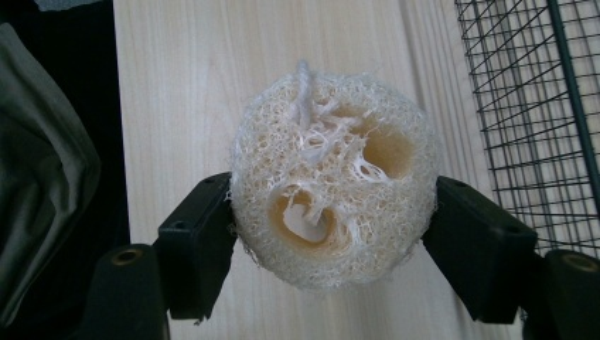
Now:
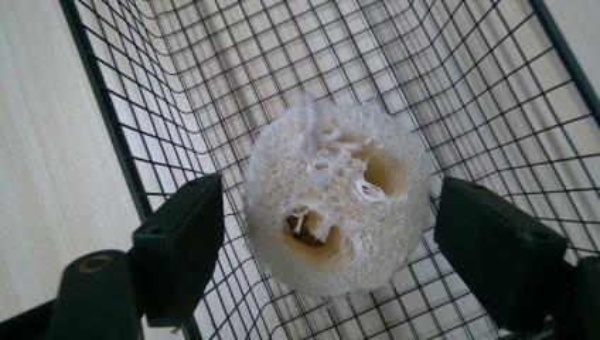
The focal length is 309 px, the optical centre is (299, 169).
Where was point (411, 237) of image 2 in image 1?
moved
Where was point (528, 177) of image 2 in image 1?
out of view
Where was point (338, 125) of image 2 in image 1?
moved
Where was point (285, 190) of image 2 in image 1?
moved
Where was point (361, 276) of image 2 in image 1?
moved
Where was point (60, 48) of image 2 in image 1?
out of view
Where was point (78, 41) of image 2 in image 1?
out of view
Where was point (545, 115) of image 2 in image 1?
out of view
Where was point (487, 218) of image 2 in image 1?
on the gripper
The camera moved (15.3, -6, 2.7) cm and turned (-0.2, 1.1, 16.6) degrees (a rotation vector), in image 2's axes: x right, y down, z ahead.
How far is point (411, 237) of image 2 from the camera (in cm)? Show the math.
In image 1: it moved, so can't triangulate
Depth ≈ 9.7 cm
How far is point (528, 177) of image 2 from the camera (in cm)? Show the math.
In image 1: out of view, so can't triangulate
Depth ≈ 16.8 cm
